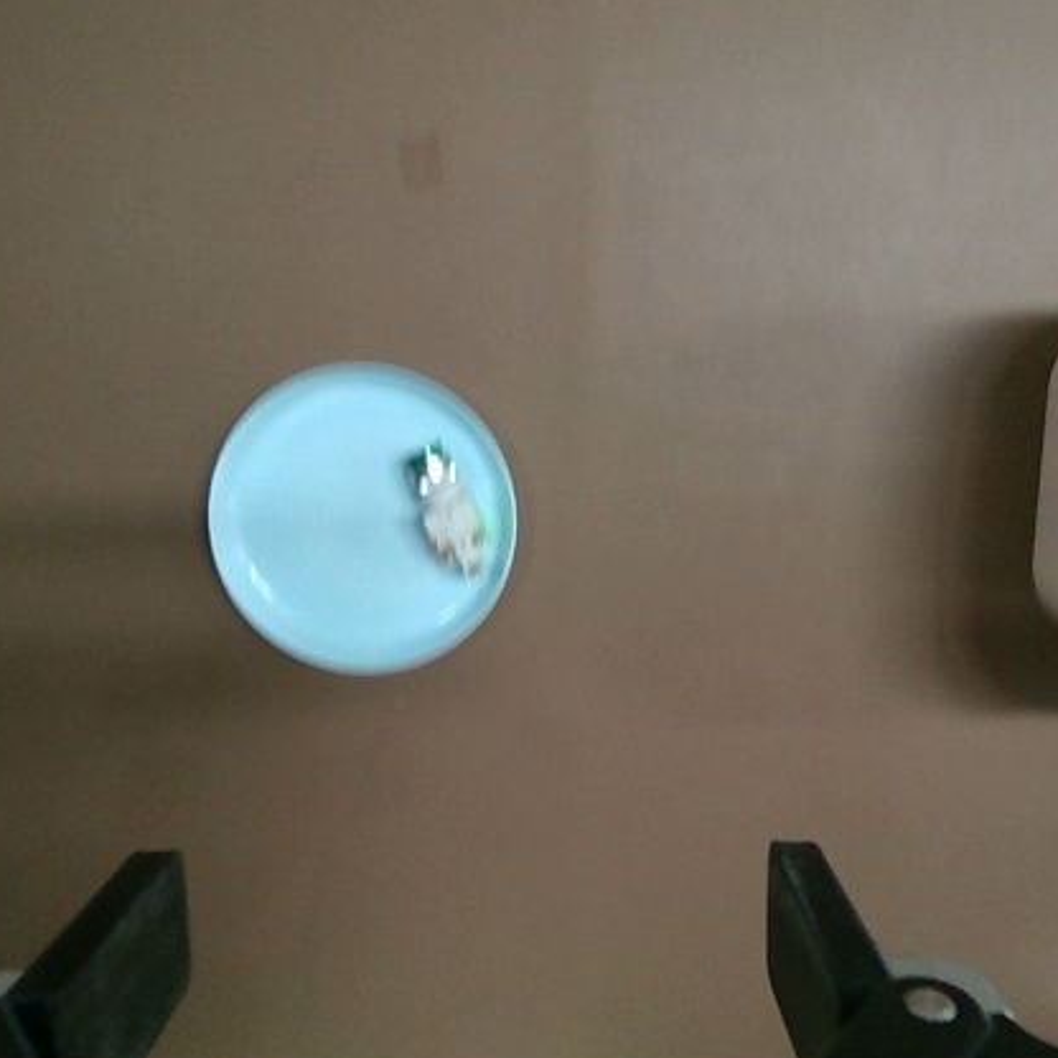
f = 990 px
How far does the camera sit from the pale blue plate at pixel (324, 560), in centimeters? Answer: around 61 centimeters
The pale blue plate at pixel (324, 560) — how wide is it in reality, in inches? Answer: around 7 inches
